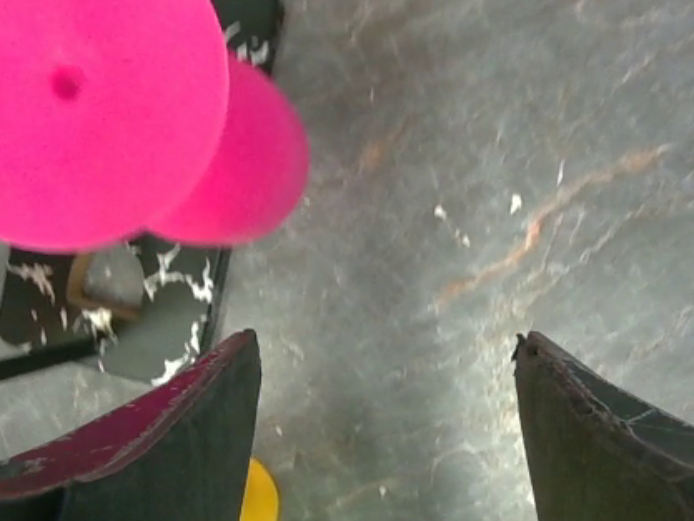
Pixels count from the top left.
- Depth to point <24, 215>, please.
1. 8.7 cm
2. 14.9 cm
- 2.
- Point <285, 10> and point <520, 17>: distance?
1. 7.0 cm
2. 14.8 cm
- 2.
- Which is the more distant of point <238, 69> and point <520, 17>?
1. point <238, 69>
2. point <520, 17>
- 2.
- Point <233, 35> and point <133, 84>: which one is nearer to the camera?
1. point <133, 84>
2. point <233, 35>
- 1.
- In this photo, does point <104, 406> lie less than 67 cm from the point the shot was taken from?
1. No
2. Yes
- 2.
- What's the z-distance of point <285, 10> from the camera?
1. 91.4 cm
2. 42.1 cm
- 2.
